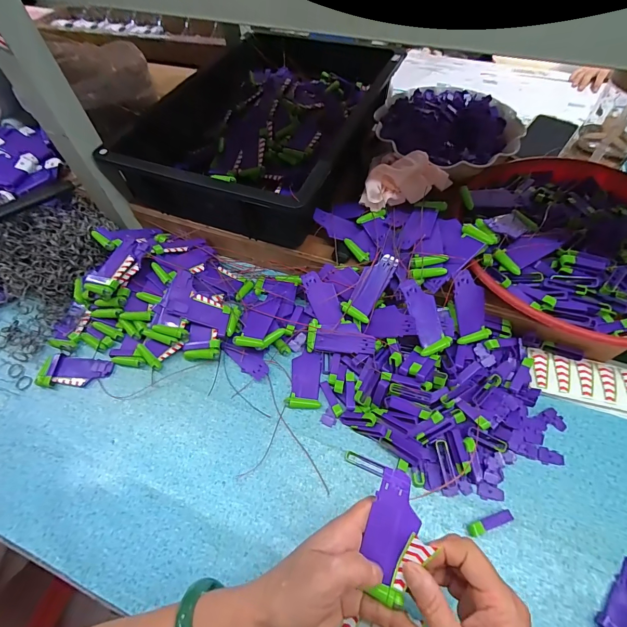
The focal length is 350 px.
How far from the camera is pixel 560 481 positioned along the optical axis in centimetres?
36.9

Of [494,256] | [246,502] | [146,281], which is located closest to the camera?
[246,502]

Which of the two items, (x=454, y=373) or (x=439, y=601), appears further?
(x=454, y=373)

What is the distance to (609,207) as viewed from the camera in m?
0.473

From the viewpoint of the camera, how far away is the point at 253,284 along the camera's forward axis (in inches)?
20.03

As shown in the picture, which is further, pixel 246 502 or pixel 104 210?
pixel 104 210

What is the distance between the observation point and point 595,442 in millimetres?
388

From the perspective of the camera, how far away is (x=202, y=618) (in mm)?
254

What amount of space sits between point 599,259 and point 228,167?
52.1cm

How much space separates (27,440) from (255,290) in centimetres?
32.9

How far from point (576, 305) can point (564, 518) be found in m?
0.223

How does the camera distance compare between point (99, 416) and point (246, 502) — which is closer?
point (246, 502)

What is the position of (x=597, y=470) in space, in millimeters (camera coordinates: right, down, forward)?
(307, 170, 374)

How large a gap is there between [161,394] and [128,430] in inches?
2.11

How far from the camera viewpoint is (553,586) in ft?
1.058

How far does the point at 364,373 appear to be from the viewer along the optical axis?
16.46 inches

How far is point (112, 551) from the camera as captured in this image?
0.351 m

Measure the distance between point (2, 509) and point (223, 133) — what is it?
0.583m

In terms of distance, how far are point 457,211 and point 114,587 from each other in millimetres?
577

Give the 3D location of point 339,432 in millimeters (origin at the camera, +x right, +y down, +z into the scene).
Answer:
(30, 140, 405)

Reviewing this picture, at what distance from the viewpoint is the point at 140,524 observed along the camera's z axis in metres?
0.363

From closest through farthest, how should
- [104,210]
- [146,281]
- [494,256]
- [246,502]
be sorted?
[246,502]
[494,256]
[146,281]
[104,210]

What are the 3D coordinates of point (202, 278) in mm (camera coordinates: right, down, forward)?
(-155, -48, 482)
